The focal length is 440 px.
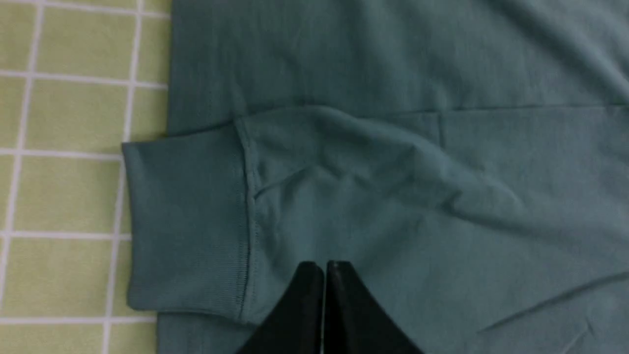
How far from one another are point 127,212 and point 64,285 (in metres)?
0.04

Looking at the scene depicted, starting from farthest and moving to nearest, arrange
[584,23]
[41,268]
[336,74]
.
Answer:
[584,23] → [336,74] → [41,268]

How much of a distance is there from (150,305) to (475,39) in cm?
23.8

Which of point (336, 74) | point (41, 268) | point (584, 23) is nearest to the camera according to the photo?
point (41, 268)

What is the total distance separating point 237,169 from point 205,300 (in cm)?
6.7

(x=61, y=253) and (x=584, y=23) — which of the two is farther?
(x=584, y=23)

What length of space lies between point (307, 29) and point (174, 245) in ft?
0.46

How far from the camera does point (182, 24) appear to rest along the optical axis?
0.24 meters

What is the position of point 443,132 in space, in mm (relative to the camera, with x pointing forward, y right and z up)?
(258, 73, 29)

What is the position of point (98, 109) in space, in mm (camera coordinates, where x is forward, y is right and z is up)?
(224, -110, 37)

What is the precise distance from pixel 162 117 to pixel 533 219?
21.7cm

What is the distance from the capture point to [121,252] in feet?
0.71

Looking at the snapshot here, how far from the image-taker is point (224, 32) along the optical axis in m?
0.24

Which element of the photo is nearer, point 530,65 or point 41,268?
point 41,268

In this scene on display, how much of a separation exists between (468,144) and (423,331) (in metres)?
0.11

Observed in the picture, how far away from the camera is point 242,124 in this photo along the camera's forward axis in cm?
23.5

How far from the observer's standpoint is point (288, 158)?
238mm

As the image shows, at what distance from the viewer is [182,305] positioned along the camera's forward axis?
217mm

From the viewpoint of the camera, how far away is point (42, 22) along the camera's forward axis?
226 mm

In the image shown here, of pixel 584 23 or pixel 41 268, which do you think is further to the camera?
pixel 584 23

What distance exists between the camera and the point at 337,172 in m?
0.24

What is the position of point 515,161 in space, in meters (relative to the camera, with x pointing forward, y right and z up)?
(0.265, 0.118, 0.013)

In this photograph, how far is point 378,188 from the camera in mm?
245
